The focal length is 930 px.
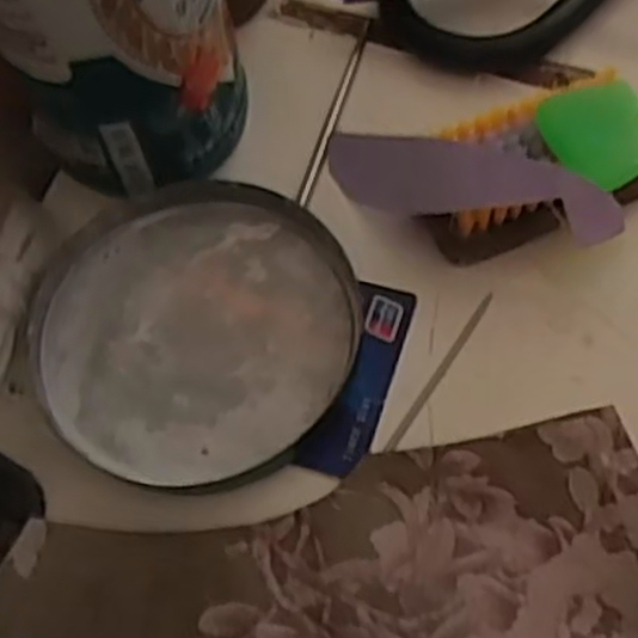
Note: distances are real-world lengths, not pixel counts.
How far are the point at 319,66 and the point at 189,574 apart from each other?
0.809 ft

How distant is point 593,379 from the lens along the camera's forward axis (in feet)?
1.197

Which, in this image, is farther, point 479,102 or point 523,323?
point 479,102

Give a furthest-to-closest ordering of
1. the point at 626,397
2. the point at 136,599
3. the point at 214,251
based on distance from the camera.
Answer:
the point at 214,251
the point at 626,397
the point at 136,599

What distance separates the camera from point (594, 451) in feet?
1.143

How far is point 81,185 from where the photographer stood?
0.410 metres

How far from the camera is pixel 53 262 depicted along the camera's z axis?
1.297ft

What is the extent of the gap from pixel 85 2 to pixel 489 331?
18.9 centimetres

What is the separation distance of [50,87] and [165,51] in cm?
4.3

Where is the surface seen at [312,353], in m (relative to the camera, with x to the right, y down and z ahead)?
(-0.002, 0.014, 0.371)

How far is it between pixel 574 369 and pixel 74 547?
201mm

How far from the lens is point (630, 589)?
0.325 metres

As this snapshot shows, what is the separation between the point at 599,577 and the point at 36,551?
0.661 feet

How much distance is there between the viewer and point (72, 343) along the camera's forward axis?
386 mm

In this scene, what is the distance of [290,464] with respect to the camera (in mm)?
360

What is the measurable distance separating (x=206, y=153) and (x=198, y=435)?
0.118m

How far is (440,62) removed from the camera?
0.436m

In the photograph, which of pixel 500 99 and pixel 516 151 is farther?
pixel 500 99

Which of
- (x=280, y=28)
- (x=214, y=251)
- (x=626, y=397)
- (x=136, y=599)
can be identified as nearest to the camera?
(x=136, y=599)

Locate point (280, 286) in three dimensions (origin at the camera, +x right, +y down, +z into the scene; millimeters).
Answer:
(-15, -13, 386)

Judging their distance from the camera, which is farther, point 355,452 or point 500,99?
point 500,99

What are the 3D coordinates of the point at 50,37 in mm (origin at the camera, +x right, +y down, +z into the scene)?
(-88, -93, 329)

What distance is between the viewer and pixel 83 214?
15.99 inches
